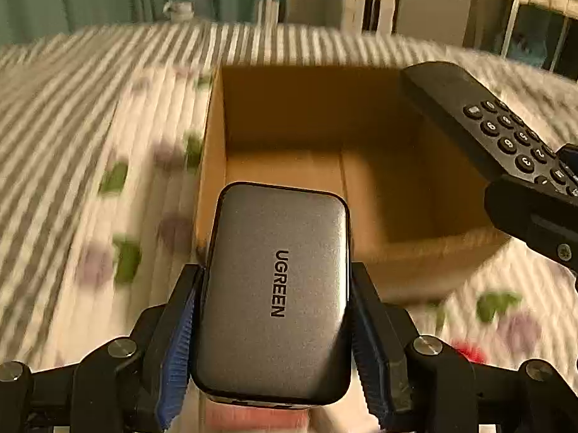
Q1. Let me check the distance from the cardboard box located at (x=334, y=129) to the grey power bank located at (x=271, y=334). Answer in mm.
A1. 324

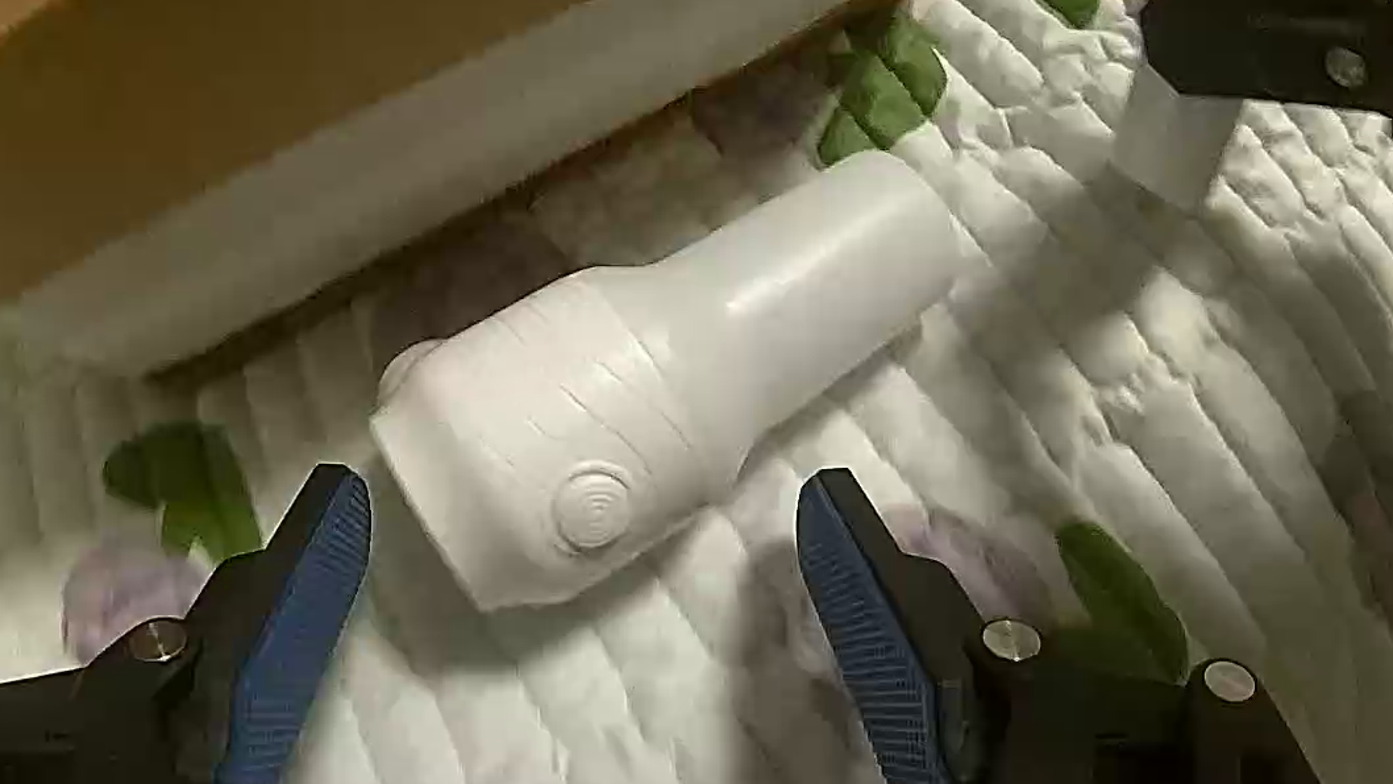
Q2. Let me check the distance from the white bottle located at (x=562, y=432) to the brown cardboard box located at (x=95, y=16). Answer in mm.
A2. 74

